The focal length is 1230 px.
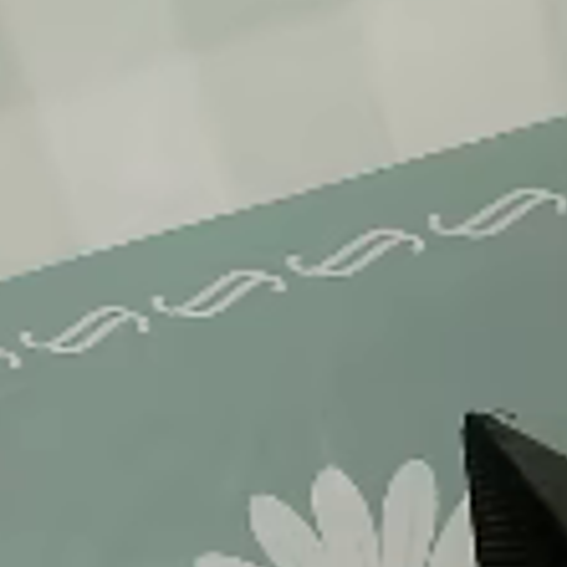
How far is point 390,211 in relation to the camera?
0.298 meters

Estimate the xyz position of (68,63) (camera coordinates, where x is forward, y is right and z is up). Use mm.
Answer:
(288, -51, 52)

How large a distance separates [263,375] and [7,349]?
0.215 feet

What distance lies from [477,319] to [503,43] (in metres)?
0.068

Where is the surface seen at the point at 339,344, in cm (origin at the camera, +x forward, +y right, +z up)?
(30.8, 1.4, -1.5)

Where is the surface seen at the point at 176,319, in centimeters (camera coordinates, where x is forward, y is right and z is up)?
(30.7, -2.7, -0.9)

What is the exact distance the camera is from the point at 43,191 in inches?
11.75

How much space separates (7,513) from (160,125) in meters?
0.114

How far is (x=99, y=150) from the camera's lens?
295 millimetres

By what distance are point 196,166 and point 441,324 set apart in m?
0.072

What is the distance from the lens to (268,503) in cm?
32.2

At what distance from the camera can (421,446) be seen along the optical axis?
1.036 ft

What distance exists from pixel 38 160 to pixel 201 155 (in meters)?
0.040

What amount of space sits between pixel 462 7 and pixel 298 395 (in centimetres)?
10.4

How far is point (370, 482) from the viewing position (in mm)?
319

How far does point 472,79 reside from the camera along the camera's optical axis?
0.943 feet

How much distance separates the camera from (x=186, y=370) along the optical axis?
31.1 cm

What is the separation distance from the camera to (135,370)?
0.312 meters
